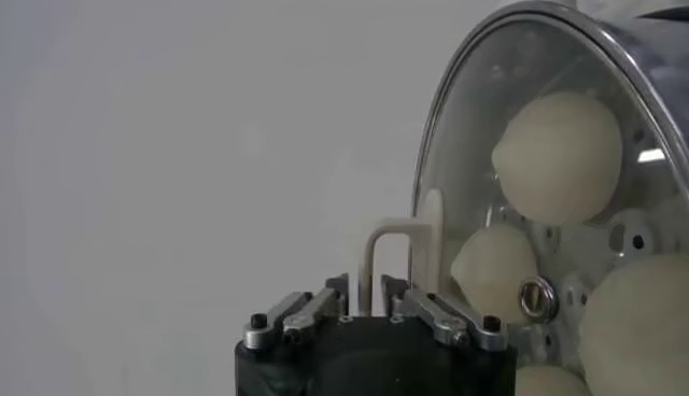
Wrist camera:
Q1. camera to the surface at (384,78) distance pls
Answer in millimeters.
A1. Roughly 545 mm from the viewpoint.

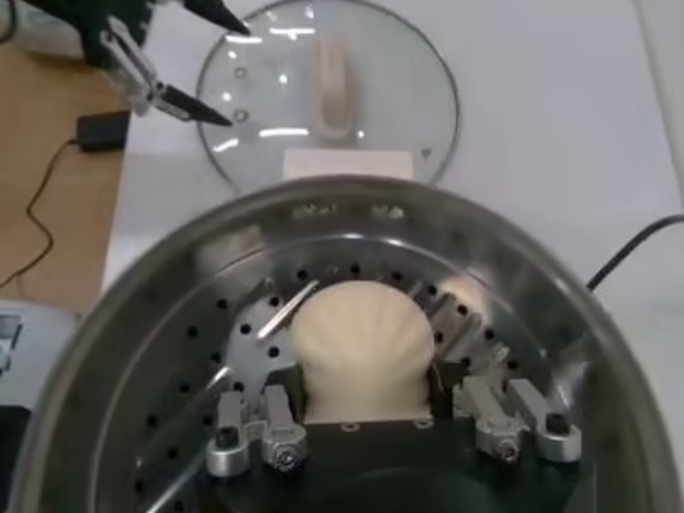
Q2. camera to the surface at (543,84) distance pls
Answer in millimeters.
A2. Roughly 569 mm from the viewpoint.

